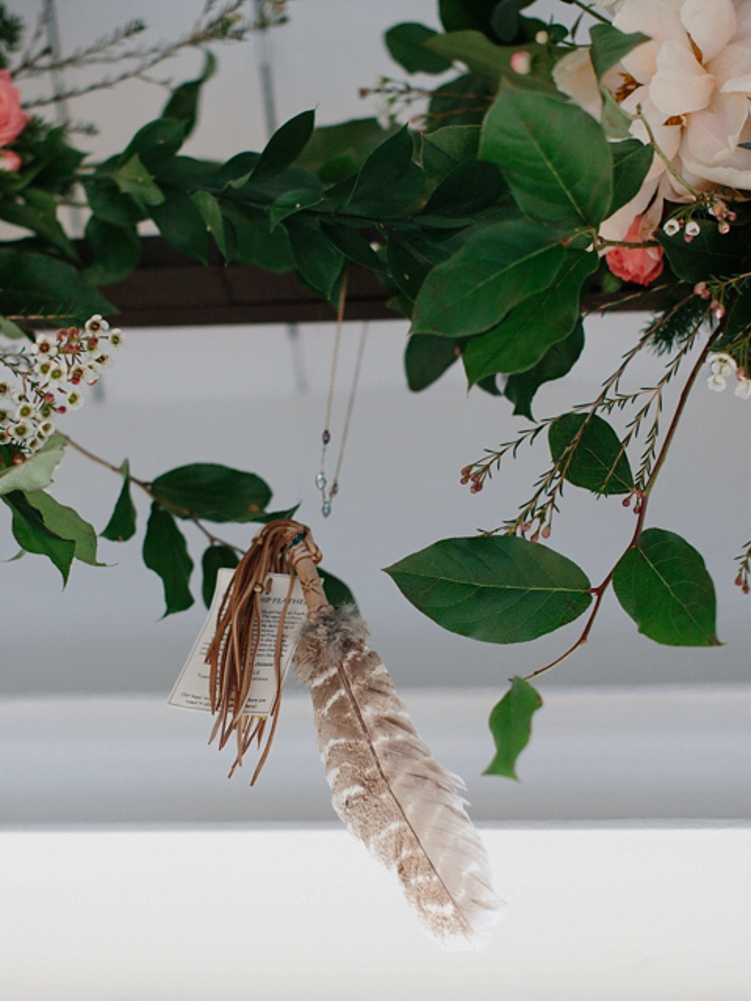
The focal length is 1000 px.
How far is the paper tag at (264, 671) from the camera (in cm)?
62.7
